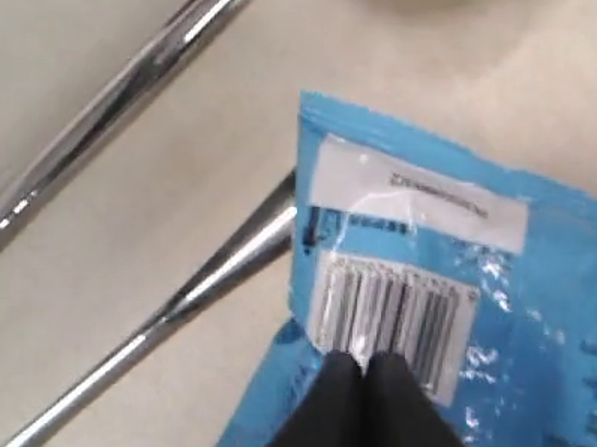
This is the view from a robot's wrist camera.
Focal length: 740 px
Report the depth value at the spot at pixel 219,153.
It's 8.0in away.
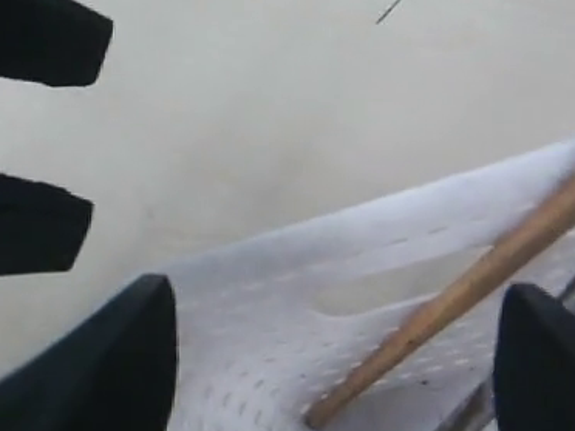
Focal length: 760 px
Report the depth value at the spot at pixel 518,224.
It's 6.1in away.
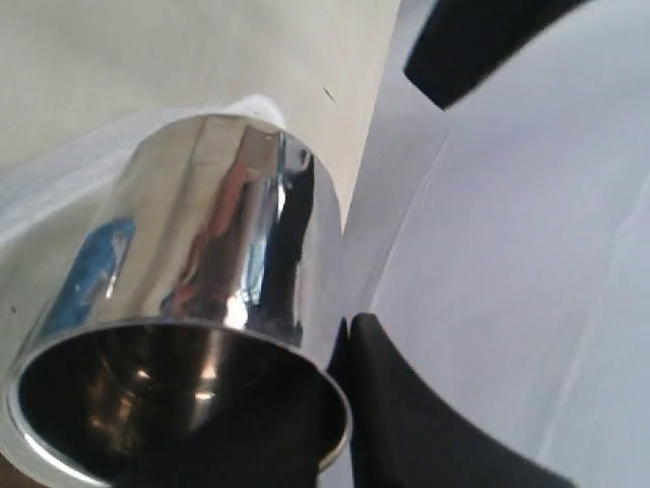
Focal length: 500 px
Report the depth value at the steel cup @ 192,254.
It's 3.6in away.
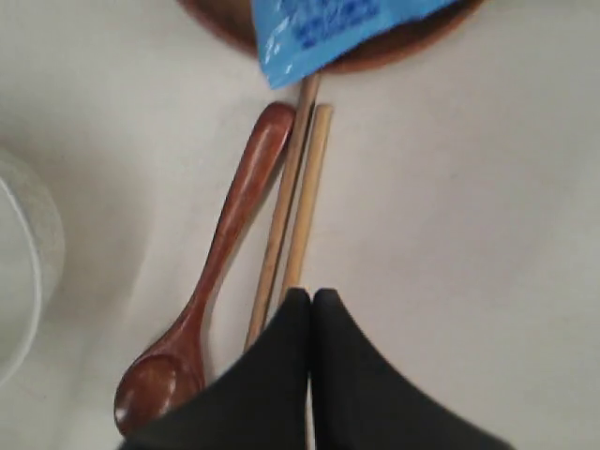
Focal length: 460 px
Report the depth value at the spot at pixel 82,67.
It's 8.2in away.
